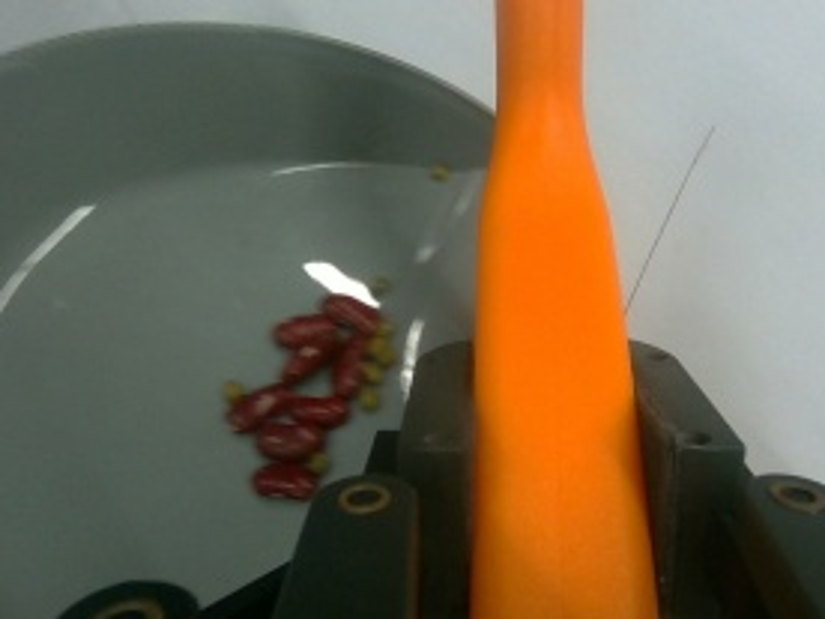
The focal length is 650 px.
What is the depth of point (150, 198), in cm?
18.2
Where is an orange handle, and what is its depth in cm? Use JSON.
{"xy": [554, 270], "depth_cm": 9.7}
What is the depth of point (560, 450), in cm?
8.2
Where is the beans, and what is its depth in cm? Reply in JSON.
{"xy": [306, 396], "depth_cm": 15.9}
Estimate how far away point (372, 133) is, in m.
0.187
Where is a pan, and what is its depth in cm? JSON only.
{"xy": [76, 390], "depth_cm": 15.7}
